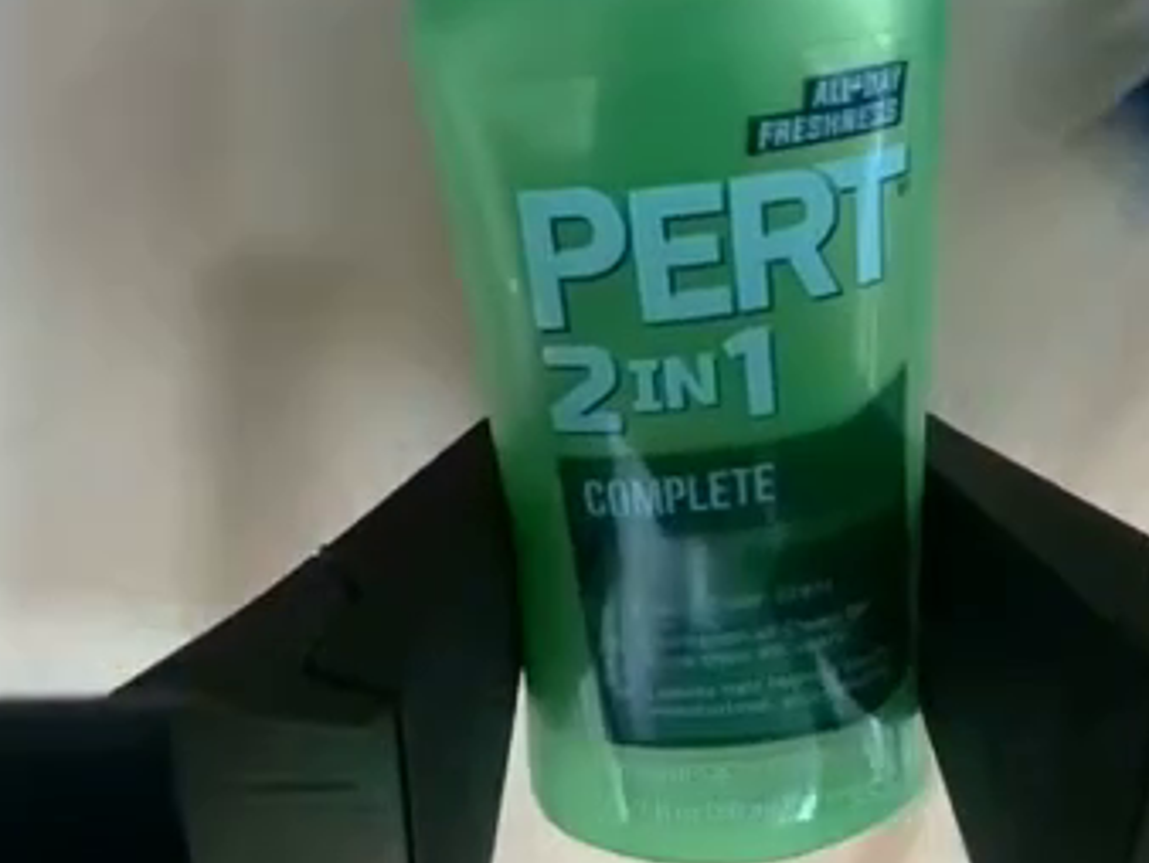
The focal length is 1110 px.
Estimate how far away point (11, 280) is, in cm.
10.6
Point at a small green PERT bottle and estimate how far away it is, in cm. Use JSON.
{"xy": [674, 22], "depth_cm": 6.7}
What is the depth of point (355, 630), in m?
0.065
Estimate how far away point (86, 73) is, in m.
0.098
